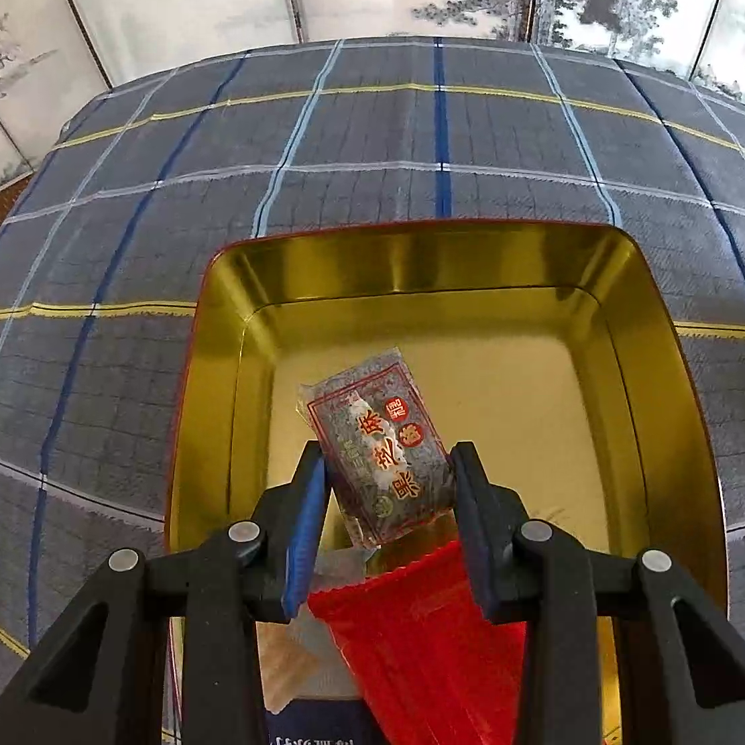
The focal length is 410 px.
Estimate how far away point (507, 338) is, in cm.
18.4
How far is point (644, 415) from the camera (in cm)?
15.1
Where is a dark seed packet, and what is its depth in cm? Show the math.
Position in the image: (383, 450)
Edges: (347, 369), (411, 528)
Size in the image = √((411 - 347)² + (528 - 369)²) = 171 px
Real size ≈ 4.9 cm
Depth = focal length × real size / size in the image = 410 × 4.9 / 171 = 11.7 cm
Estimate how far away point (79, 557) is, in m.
0.140
